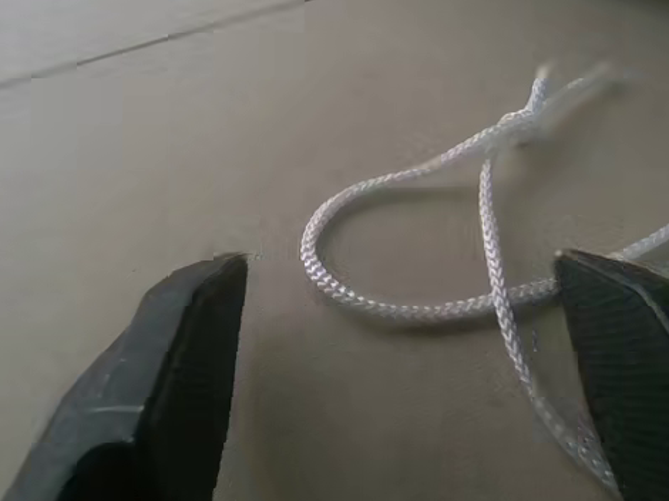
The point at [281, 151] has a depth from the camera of 0.142 metres.
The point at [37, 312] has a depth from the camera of 0.113 metres.
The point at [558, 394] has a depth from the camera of 0.100 metres.
